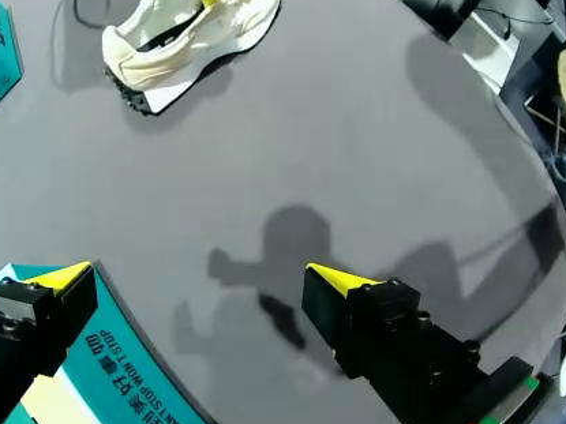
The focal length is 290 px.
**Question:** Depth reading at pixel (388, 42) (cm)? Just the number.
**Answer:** 35.7

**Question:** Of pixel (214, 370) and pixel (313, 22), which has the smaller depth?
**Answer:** pixel (214, 370)

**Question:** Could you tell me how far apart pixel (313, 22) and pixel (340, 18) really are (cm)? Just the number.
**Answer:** 4.6

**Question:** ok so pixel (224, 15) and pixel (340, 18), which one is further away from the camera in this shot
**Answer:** pixel (340, 18)

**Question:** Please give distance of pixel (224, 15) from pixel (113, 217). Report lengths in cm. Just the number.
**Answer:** 28.3

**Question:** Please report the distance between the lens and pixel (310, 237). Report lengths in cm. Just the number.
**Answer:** 31.6

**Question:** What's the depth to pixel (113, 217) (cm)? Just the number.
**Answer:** 30.6

